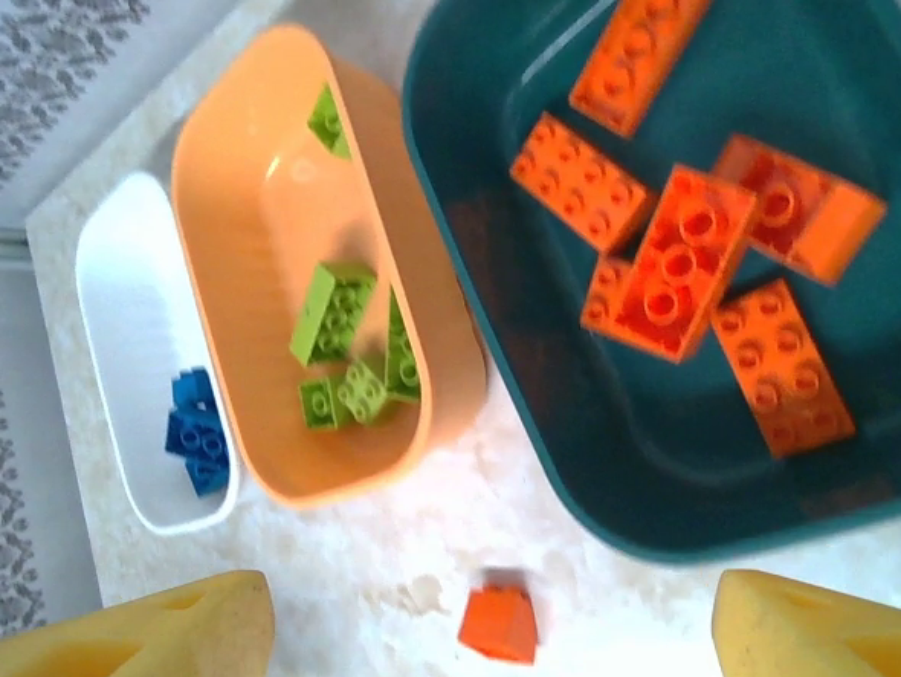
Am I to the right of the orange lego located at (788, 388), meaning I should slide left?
No
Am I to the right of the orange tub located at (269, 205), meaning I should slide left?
Yes
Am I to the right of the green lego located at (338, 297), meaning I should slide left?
Yes
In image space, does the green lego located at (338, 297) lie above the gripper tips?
Yes
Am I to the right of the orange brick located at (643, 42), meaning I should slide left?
No
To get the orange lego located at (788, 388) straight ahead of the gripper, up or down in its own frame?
Down
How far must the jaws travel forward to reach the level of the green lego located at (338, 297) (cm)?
26.8 cm
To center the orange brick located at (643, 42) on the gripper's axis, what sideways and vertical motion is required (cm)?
6.5 cm right and 8.9 cm up
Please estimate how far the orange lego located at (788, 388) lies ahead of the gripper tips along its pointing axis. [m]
0.139 m
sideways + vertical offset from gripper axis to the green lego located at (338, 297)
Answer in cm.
8.8 cm left and 4.1 cm down
